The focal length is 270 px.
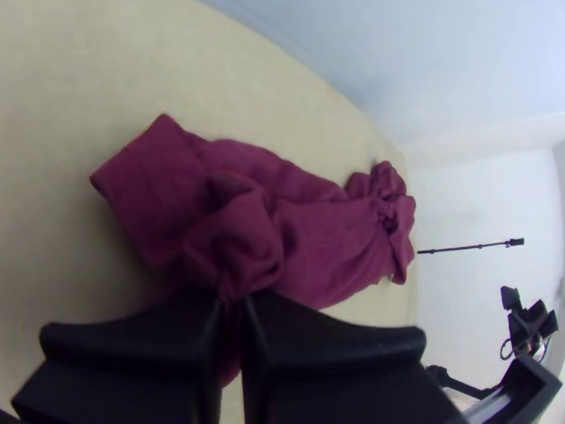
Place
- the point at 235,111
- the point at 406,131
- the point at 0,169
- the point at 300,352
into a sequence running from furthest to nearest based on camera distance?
the point at 406,131 → the point at 235,111 → the point at 0,169 → the point at 300,352

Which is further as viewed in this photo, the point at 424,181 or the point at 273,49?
the point at 424,181

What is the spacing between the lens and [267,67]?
24.1cm

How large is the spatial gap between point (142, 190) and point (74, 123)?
0.050 m

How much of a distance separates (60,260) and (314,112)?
11.51 inches

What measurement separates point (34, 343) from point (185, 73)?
180 mm

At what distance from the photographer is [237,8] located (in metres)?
0.311

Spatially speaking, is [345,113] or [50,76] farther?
[345,113]

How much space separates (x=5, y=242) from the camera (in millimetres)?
65

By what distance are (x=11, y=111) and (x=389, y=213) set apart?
40.4 centimetres

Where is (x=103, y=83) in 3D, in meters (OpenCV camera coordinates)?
(-0.091, -0.070, 0.108)

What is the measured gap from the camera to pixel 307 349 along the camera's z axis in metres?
0.043

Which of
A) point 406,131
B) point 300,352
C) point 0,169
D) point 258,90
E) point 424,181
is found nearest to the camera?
point 300,352

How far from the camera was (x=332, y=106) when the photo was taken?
363 millimetres

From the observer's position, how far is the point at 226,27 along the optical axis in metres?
0.199

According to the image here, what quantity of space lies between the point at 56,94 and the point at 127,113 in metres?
0.041

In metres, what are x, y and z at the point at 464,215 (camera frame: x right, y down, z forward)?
(1.417, 0.019, 1.746)

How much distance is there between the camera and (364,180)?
0.370m

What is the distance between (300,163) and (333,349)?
22.4 cm

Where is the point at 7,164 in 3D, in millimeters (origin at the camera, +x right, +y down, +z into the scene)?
(-112, -22, 67)

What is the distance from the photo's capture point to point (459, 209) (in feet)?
5.811

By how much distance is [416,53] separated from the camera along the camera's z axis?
1.521 ft

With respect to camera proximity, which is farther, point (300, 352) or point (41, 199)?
point (41, 199)
